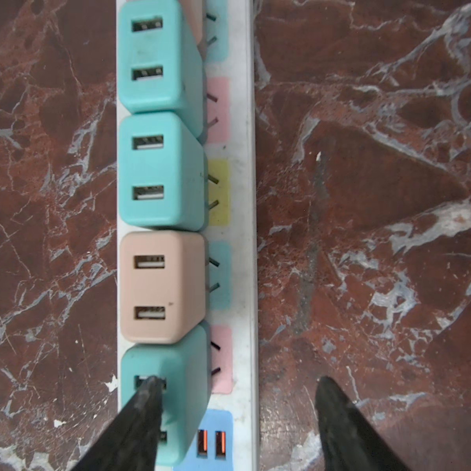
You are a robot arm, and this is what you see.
[request] Using a camera frame where z increases straight out from the lens, is the z value of the long white power strip smaller than that of the teal plug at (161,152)?
[reply] no
[request] If depth keying removed only the more distant of the long white power strip and the teal plug, would the teal plug stay in the picture?
[reply] yes
[request] Scanning this photo from top to bottom, which of the long white power strip or the teal plug do you reach last?
[reply] the teal plug
[request] In a top-to-bottom list of what's in the photo, would the long white power strip be placed after the teal plug?
[reply] no
